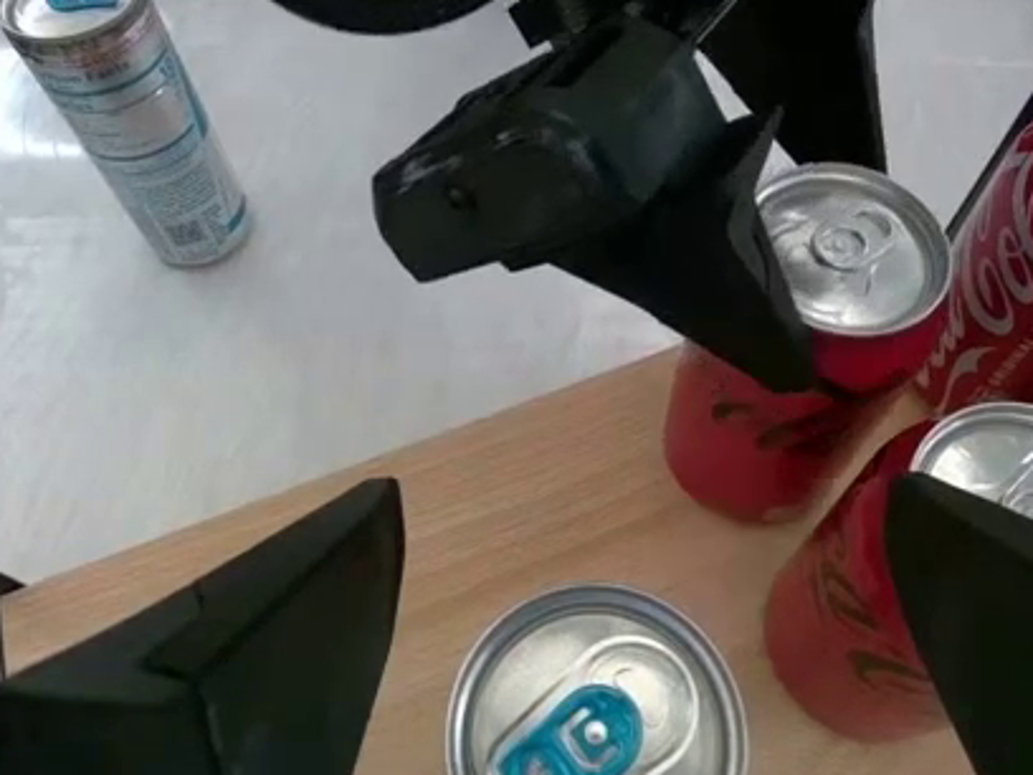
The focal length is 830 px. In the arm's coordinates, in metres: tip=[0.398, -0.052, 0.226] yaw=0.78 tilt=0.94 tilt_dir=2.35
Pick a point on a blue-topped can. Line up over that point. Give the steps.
Blue-topped can: at (596, 733)
Going straight down, the gripper lands at: (622, 629)
Offset right in the picture ≈ -0.005 m
Offset up in the picture ≈ -0.016 m
Picture right, in the arm's axes = (cos(yaw), sin(yaw)) = (cos(0.78), sin(0.78)) = (0.711, 0.703)
Picture up, in the arm's axes = (-sin(yaw), cos(yaw)) = (-0.703, 0.711)
Move = offset right × picture right + offset up × picture up = -0.005 × (0.711, 0.703) + (-0.016) × (-0.703, 0.711) = (0.008, -0.015) m
Target = tip + move = (0.398, -0.052) + (0.008, -0.015) = (0.406, -0.067) m
Distance to move = √(0.008² + (-0.015)²) = 0.017 m
Lined up before the move (within 0.02 m)? 0.017 < 0.02, so yes
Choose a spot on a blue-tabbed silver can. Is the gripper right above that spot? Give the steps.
Blue-tabbed silver can: at (77, 16)
Going straight down, the gripper lands at: (622, 629)
Offset right in the picture ≈ -0.189 m
Offset up in the picture ≈ 0.232 m
Picture right, in the arm's axes = (cos(yaw), sin(yaw)) = (cos(0.78), sin(0.78)) = (0.711, 0.703)
Picture up, in the arm's axes = (-sin(yaw), cos(yaw)) = (-0.703, 0.711)
Move = offset right × picture right + offset up × picture up = -0.189 × (0.711, 0.703) + 0.232 × (-0.703, 0.711) = (-0.297, 0.032) m
Target = tip + move = (0.398, -0.052) + (-0.297, 0.032) = (0.101, -0.020) m
Distance to move = √((-0.297)² + 0.032²) = 0.299 m
Lined up (within 0.02 m)? 0.299 ≥ 0.02, so no
